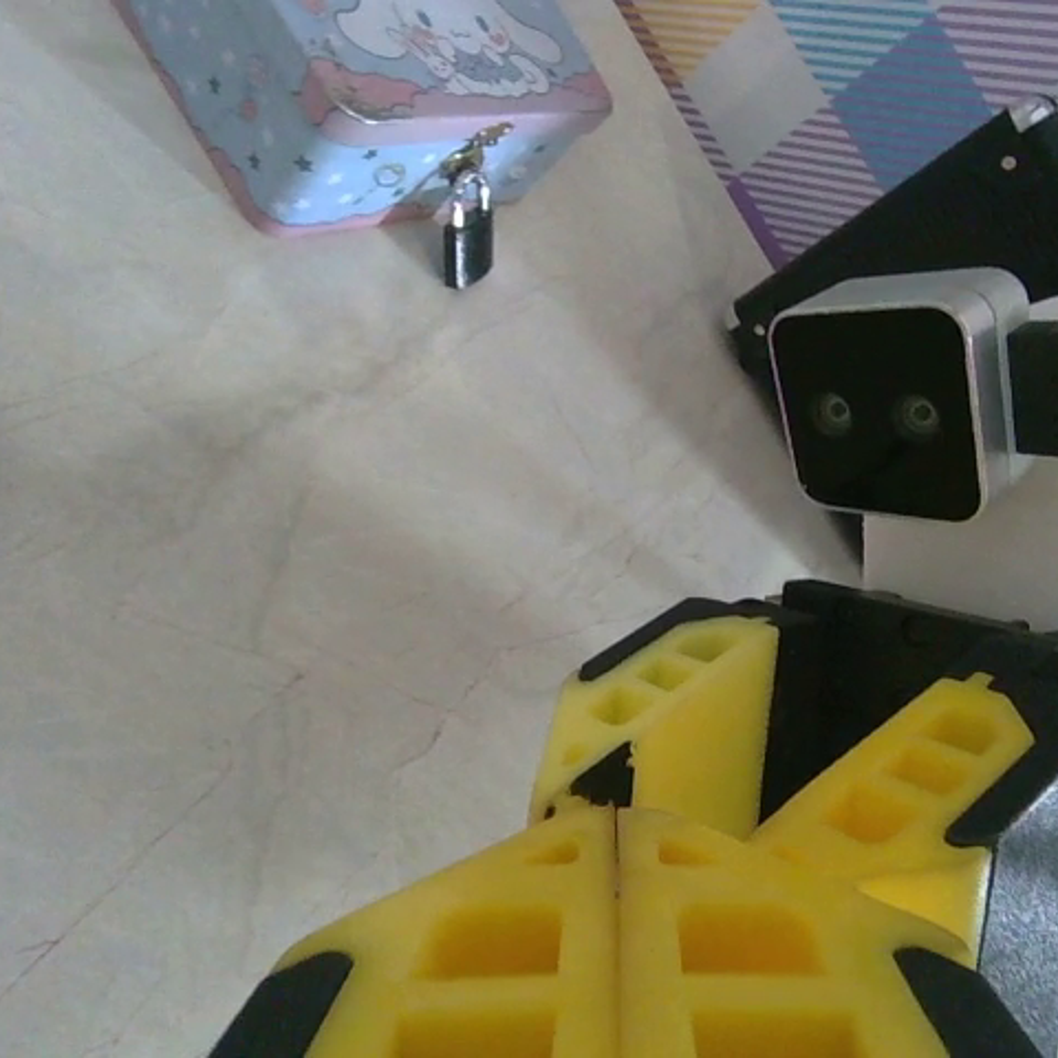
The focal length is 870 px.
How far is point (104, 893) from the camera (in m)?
0.227
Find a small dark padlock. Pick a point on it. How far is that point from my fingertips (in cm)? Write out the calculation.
Where the fingertips would meet: pixel (618, 859), depth ≈ 9.3 cm
Small dark padlock: pixel (470, 236), depth ≈ 39.1 cm
Forward = object depth − fingertip depth = 39.1 − 9.3 = 29.8 cm
Right of the fingertips ≈ -6.4 cm
Down from the fingertips ≈ -16.9 cm
Distance = √(forward² + right² + down²) = √(29.8² + (-6.4)² + (-16.9)²) = 34.9 cm
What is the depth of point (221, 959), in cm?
24.0
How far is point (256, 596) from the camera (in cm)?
28.6
